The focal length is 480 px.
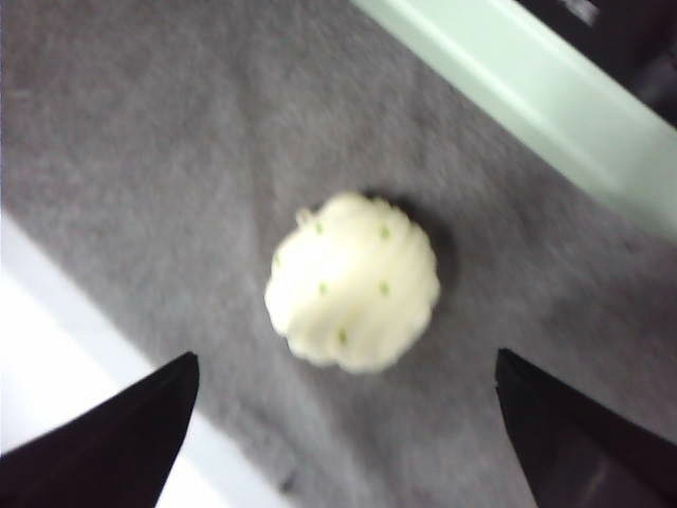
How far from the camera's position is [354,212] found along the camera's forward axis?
150mm

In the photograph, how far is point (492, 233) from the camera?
162 millimetres

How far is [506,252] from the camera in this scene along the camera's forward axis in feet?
0.528

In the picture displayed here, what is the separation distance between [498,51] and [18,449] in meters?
0.122

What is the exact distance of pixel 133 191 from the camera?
7.42 inches

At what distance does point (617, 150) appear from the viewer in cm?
10.4

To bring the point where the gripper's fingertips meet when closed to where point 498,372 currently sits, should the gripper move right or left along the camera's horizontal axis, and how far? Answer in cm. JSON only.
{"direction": "right", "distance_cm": 3.7}

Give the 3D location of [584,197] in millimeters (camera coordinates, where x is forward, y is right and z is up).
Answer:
(156, 77, 18)

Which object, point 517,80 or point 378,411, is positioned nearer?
point 517,80

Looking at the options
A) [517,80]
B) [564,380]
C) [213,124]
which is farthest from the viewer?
[213,124]

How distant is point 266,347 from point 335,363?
27 mm

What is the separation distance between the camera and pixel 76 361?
0.197 metres

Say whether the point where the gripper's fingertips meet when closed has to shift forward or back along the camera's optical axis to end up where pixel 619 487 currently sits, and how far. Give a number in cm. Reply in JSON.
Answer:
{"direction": "back", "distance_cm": 4.8}

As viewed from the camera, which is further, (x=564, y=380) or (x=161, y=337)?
(x=161, y=337)

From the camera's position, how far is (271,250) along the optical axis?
17.8cm

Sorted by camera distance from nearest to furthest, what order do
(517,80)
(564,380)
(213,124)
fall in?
1. (517,80)
2. (564,380)
3. (213,124)

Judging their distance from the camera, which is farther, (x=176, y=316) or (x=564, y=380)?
(x=176, y=316)

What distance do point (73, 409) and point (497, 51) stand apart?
204 mm

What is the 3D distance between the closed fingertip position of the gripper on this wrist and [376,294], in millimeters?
28

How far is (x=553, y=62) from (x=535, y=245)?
0.068 meters

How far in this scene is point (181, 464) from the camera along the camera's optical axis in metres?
0.188

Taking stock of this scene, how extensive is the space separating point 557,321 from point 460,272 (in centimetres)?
3.5

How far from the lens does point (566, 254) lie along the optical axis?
157 millimetres

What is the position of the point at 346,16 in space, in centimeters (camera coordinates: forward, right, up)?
(16.9, 0.0, 8.3)

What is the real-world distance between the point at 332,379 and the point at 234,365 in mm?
39

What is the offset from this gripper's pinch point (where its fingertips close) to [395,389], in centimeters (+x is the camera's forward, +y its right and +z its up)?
(4.6, 1.6, -1.9)

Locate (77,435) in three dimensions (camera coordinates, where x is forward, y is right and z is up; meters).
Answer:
(0.082, -0.046, -0.032)
